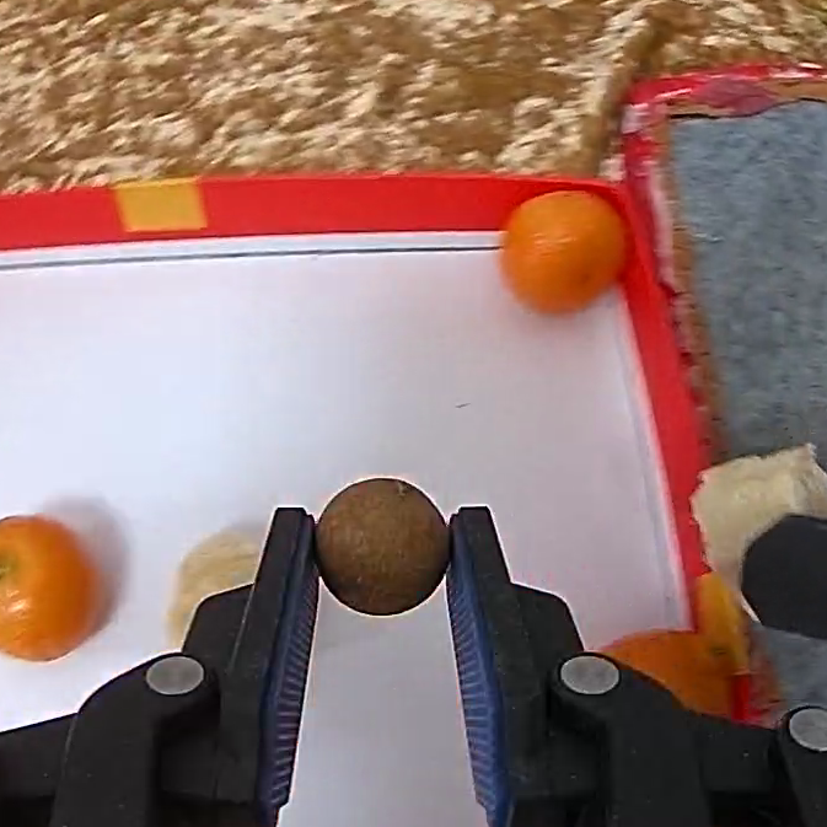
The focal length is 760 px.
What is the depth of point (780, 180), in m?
0.222
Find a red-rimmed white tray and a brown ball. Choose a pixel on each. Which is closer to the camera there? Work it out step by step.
Red-rimmed white tray: pixel (146, 364), depth ≈ 20.5 cm
Brown ball: pixel (379, 536), depth ≈ 11.0 cm
Compare the depths: 11.0 < 20.5
Answer: brown ball
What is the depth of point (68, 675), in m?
0.157
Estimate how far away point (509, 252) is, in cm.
20.3
